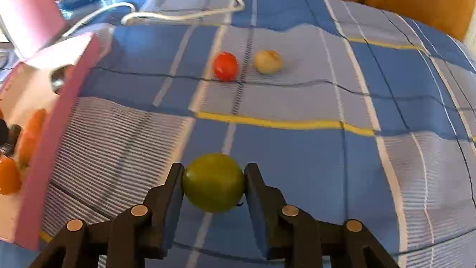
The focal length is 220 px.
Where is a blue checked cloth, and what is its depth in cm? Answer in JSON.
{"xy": [379, 124], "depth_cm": 15.5}
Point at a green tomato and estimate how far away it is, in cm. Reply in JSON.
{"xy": [213, 180], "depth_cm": 10.4}
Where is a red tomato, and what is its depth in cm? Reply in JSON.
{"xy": [225, 66], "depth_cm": 20.6}
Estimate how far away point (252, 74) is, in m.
0.22
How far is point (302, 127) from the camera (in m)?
0.17
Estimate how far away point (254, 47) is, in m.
0.24
